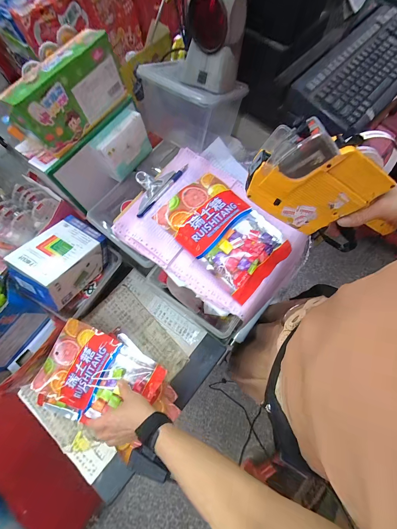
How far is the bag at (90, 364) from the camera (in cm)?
48.5
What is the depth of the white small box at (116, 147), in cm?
47.2
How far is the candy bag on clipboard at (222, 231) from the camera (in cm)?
44.5
